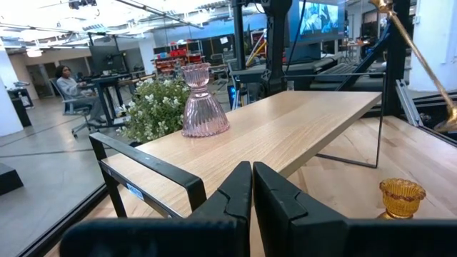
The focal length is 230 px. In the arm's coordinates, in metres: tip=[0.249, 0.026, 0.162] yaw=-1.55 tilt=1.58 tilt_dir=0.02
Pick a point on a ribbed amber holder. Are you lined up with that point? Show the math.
Ribbed amber holder: at (403, 193)
Spot straight below the gripper: (262, 255)
Gap right in the image ≈ 0.157 m
Gap up in the image ≈ 0.110 m
Image right, in the arm's axes = (cos(yaw), sin(yaw)) = (cos(-1.55), sin(-1.55)) = (0.021, -1.000)
Image up, in the arm's axes = (-sin(yaw), cos(yaw)) = (1.000, 0.021)
Move = gap right × image right + gap up × image up = 0.157 × (0.021, -1.000) + 0.110 × (1.000, 0.021) = (0.113, -0.155) m
Target = tip + move = (0.249, 0.026) + (0.113, -0.155) = (0.362, -0.129) m
Length of the move = √(0.113² + (-0.155)²) = 0.192 m
Lined up (within 0.02 m)? 0.192 ≥ 0.02, so no
